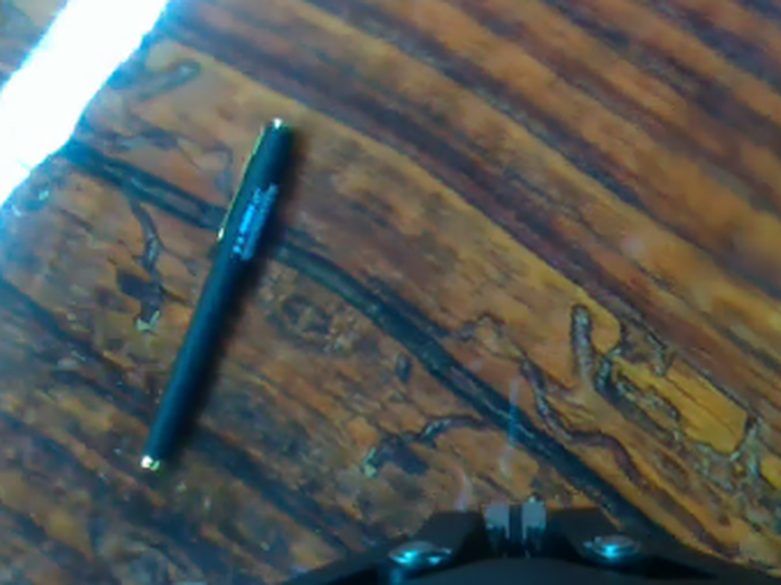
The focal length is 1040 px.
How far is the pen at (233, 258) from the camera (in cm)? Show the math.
Actual size ≈ 14.1 cm
Endpoints: (160, 466), (281, 123)
Apparent size = sqrt((281 - 160)^2 + (466 - 123)^2) = 364 px
Distance from the camera = focal length * actual size / apparent size = 1040 * 14.1 / 364 = 40.3 cm
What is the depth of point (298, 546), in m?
0.403
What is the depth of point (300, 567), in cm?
40.3
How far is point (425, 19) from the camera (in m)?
0.394
